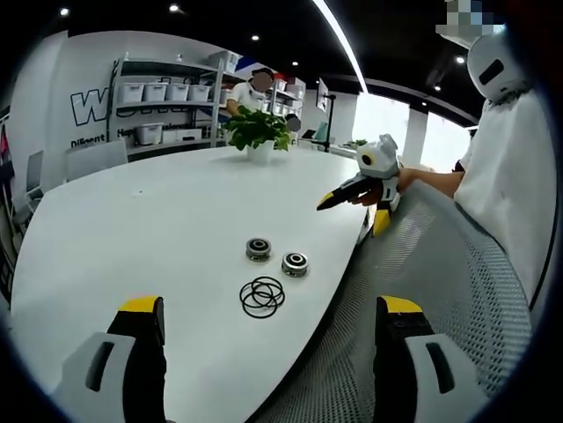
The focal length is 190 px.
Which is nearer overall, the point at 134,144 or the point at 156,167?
the point at 156,167

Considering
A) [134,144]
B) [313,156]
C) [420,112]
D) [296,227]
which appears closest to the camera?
[296,227]

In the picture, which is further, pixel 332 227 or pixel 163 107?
pixel 163 107

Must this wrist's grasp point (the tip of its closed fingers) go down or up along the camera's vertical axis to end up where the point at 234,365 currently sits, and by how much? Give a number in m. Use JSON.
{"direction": "down", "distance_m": 0.096}

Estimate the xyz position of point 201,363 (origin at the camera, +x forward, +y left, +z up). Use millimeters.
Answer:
(134, 79, -154)

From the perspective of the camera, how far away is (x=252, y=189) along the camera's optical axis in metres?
0.589

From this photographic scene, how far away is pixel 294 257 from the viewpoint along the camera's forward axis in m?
0.287

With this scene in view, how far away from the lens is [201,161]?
921 mm

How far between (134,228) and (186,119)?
9.845 ft

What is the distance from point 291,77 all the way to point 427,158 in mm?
4580

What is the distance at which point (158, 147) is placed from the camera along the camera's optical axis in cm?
190.5

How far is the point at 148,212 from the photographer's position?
387 mm

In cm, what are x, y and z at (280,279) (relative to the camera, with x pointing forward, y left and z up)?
(26.5, -0.4, -9.7)

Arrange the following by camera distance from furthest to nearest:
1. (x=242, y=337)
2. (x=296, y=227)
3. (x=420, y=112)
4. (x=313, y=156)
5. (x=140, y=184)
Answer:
(x=420, y=112) > (x=313, y=156) > (x=140, y=184) > (x=296, y=227) > (x=242, y=337)

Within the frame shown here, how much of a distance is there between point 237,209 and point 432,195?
42.3 cm

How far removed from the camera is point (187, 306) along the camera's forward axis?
19.7 centimetres

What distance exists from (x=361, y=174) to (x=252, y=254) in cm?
27.5

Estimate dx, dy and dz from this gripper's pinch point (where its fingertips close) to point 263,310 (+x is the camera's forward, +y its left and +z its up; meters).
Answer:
(0.097, 0.021, -0.063)

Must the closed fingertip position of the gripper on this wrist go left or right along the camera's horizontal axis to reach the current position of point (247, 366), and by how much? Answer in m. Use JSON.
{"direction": "left", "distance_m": 0.034}

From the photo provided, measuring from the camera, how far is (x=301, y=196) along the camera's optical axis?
0.594m

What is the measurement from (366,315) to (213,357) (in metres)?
0.189

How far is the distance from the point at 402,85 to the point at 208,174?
5.280 meters

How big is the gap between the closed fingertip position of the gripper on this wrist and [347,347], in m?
0.129

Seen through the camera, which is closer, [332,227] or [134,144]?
[332,227]

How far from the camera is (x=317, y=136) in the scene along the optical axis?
83.83 inches

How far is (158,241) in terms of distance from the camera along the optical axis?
302mm

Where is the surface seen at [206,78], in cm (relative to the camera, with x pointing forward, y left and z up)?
(237.9, 120.7, 229.3)
